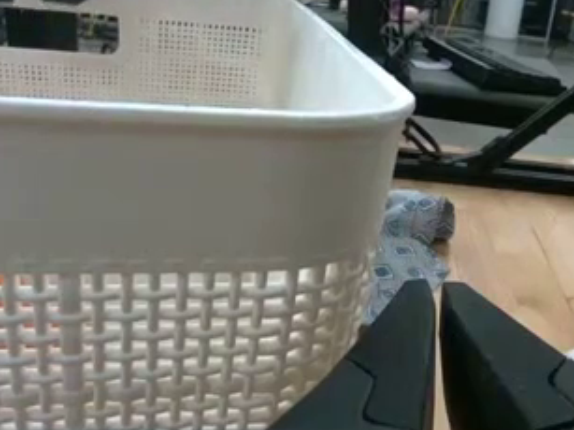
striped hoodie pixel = no striped hoodie in view
bin wall (x, y) = x=62, y=178
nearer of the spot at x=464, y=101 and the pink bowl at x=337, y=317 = not visible
